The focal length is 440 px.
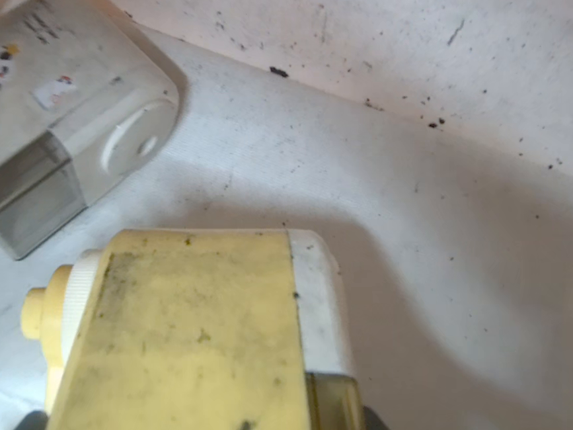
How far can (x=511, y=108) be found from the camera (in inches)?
7.79

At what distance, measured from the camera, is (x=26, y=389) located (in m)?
0.132

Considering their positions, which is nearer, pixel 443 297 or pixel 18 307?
pixel 18 307

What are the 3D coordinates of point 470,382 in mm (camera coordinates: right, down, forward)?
(61, 53, 174)

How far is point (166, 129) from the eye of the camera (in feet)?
0.549

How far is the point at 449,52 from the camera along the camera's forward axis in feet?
0.611

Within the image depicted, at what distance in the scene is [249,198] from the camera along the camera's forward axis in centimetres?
18.0

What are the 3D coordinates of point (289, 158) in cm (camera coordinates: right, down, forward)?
(0.0, -2.2, 18.8)

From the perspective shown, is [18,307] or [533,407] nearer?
[18,307]

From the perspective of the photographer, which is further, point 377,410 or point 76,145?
point 377,410

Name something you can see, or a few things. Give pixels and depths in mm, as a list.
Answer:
- yellow sharpener [187, 341]: 85 mm

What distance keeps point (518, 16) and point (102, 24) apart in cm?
14.9

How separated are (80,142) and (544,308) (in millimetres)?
176

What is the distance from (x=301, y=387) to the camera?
0.274 ft

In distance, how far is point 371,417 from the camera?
0.317 feet

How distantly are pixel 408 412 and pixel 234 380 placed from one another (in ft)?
0.336

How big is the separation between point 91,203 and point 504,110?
0.169 meters

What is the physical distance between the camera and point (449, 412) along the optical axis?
16.8cm
